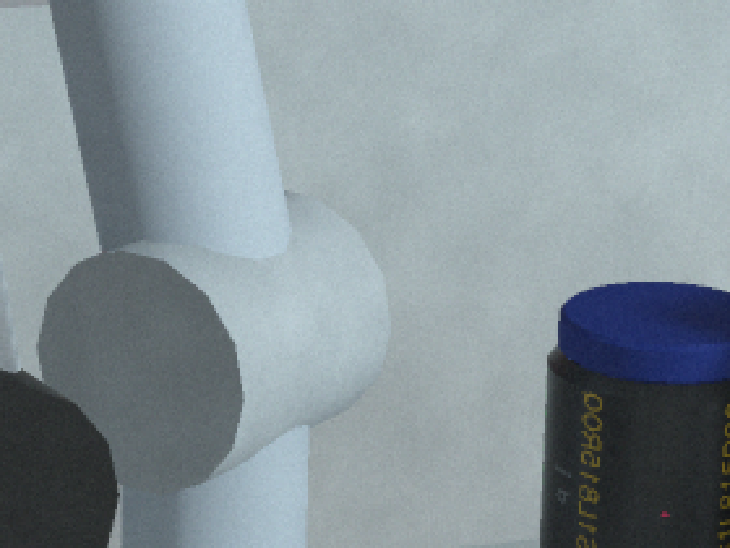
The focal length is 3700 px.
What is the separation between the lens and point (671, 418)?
4.349 ft

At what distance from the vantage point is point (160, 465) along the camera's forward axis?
1301 mm

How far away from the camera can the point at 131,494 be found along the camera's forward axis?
1336 millimetres

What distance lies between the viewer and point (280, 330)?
1292 mm

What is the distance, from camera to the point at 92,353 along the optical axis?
1.305m

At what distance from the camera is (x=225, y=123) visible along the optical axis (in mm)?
1295
